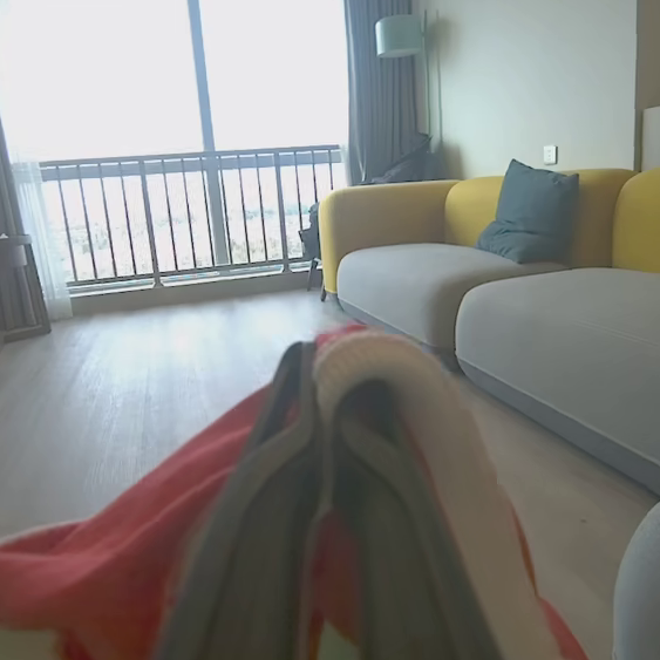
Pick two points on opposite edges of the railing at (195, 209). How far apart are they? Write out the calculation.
Physical size: about 73.5 cm
Endpoints: (192, 154), (200, 275)
Size in the image = sqrt((200 - 192)^2 + (275 - 154)^2) = 121 px
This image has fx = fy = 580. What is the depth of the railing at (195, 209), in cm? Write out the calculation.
Distance from the camera = focal length * physical size / size in the image = 580 * 73.5 / 121 = 352.3 cm
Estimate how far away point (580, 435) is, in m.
1.294
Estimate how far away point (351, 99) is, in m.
3.605
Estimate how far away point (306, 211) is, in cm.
358.8
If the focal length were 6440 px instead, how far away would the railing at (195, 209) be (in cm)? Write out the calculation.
Distance from the camera = focal length * physical size / size in the image = 6440 * 73.5 / 121 = 3911.9 cm
